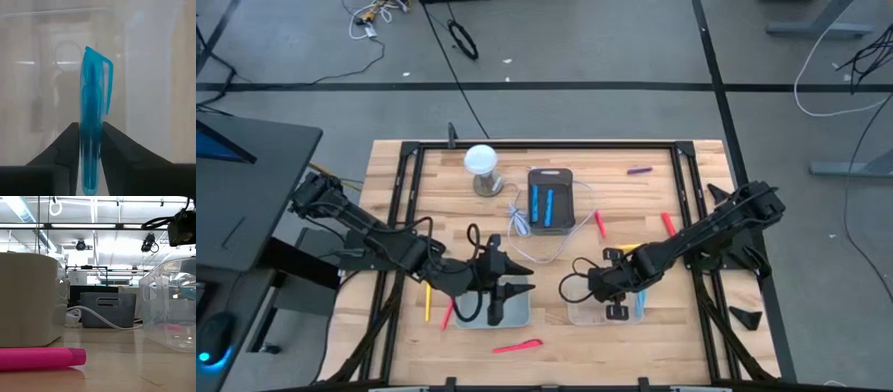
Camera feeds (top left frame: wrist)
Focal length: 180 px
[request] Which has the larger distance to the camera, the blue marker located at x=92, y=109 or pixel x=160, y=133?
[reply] pixel x=160, y=133
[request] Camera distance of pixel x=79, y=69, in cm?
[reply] 14.6 centimeters
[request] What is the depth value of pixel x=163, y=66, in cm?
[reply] 15.3 centimeters
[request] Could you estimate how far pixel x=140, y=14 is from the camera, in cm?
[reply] 14.8 centimeters
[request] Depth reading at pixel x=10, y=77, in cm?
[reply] 14.2 centimeters
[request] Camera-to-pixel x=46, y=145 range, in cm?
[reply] 14.8 centimeters
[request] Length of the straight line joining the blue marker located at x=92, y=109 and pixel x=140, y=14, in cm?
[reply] 9.8 centimeters
